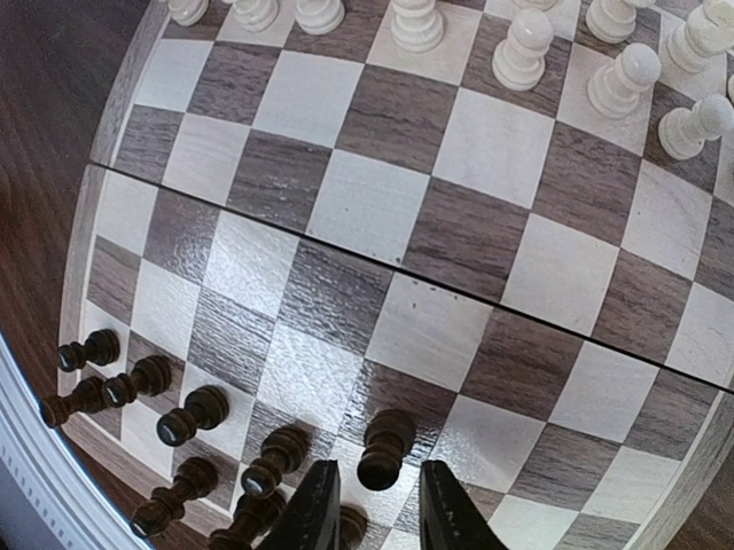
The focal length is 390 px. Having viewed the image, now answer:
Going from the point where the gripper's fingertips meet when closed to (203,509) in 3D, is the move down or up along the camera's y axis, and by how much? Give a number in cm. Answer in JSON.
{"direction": "down", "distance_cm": 4.8}

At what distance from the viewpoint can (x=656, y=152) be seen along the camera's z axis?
0.314 ft

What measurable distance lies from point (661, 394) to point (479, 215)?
0.280 ft

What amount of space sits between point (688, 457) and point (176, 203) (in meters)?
0.21

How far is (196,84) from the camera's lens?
4.82 inches

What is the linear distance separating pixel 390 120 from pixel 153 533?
155 mm

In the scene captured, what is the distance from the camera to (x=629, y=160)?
0.321 ft

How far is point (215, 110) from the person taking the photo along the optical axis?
12.1 centimetres

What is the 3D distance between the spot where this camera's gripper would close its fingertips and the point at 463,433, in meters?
0.03

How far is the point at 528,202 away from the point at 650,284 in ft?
0.16

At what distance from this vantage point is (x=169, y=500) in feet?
0.35

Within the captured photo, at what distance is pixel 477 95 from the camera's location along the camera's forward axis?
0.11 metres

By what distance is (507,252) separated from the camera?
10.7 cm

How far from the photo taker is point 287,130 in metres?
0.12

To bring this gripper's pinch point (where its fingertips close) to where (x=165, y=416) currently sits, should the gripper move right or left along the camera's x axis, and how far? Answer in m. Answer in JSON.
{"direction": "left", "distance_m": 0.067}

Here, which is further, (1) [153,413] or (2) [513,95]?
(1) [153,413]

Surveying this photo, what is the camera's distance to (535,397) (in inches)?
4.23

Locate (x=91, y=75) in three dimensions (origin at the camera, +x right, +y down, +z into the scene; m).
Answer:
(-0.163, -0.113, 0.164)

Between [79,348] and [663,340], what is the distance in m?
0.20

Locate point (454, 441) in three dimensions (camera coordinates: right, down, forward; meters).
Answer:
(0.026, 0.054, 0.113)

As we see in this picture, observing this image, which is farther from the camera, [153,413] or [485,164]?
[153,413]

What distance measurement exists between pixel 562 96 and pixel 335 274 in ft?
0.29

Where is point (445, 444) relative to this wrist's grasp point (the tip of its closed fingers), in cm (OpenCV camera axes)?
(2.1, 0.0, 2.2)

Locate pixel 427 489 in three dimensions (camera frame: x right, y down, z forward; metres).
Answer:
(0.013, 0.051, 0.080)
